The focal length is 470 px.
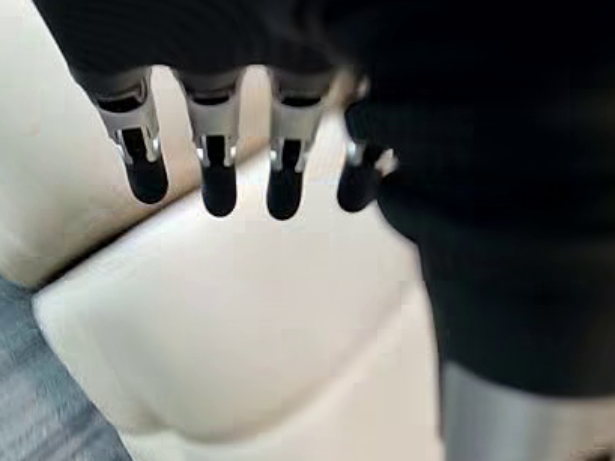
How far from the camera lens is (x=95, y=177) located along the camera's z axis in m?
0.375

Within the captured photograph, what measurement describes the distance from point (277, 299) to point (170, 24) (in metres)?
0.365

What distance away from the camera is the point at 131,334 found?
403 mm

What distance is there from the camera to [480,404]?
0.072 m

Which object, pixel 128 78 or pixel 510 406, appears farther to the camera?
pixel 128 78

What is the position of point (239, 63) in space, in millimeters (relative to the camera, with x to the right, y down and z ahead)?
(-11, -26, 79)

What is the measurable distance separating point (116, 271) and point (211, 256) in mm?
81

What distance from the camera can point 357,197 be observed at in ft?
0.493

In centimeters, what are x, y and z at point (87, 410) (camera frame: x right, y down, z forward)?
(-32.2, 26.4, 65.7)

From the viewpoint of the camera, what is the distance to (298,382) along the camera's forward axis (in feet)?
1.394

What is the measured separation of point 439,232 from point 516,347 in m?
0.019

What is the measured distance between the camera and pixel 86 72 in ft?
0.260

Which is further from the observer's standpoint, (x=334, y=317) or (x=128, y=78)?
(x=334, y=317)

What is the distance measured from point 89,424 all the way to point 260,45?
28.65 inches

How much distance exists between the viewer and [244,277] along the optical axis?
409 mm

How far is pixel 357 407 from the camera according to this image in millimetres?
452

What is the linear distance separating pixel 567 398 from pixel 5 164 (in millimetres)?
414

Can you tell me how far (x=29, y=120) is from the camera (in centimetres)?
35.5

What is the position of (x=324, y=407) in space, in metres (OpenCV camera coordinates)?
(0.016, 0.170, 0.434)

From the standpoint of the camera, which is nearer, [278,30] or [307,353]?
[278,30]

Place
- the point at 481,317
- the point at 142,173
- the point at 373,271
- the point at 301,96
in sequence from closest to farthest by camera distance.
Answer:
1. the point at 481,317
2. the point at 301,96
3. the point at 142,173
4. the point at 373,271

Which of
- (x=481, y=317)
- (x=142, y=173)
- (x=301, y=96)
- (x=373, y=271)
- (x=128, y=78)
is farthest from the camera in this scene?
(x=373, y=271)
